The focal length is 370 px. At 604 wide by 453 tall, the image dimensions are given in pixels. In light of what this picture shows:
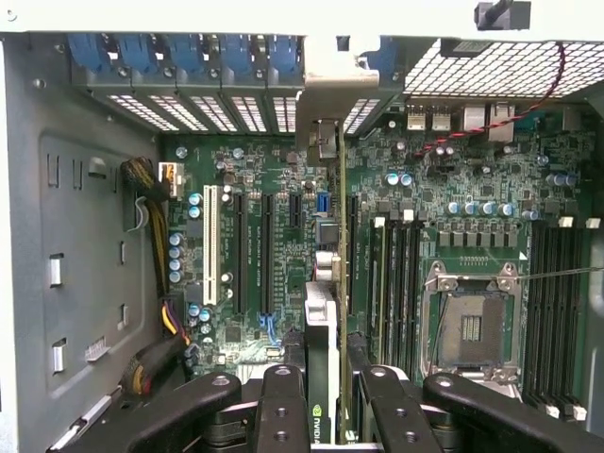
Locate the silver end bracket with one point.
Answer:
(326, 95)

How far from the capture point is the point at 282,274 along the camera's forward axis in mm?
281

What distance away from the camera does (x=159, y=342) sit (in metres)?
0.224

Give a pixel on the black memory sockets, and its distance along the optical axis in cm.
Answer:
(396,282), 28.1 cm

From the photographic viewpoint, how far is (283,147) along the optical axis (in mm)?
277

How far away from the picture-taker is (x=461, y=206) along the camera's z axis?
28.0 cm

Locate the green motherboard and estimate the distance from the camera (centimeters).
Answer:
[250,160], 27.7 centimeters

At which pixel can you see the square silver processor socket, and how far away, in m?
(469, 326), 0.284 m

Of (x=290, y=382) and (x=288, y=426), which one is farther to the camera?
(x=290, y=382)

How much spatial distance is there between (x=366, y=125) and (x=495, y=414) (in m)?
0.189

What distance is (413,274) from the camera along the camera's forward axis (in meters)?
0.280

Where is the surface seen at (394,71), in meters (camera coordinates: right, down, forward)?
(0.042, -0.071, 0.165)

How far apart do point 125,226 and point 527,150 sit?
28.9cm

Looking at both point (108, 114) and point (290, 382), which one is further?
point (108, 114)

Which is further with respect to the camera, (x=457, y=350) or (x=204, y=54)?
(x=457, y=350)

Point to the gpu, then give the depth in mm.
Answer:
(323, 329), 131 mm

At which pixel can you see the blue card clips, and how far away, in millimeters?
(190, 52), 153 millimeters

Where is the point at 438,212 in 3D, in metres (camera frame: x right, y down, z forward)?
(0.104, -0.014, 0.280)

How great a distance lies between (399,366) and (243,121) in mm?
212

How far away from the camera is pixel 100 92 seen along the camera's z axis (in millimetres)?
174

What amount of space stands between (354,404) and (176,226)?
0.208m

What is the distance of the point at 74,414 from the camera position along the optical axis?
17.3cm

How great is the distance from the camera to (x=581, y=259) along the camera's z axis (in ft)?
0.930
